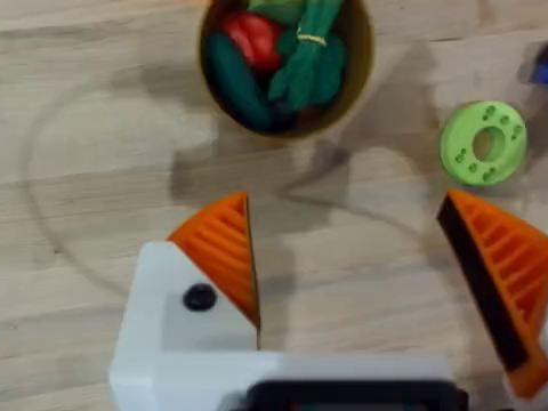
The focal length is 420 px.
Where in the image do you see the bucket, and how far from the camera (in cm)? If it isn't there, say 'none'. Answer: (361, 85), 34.2 cm
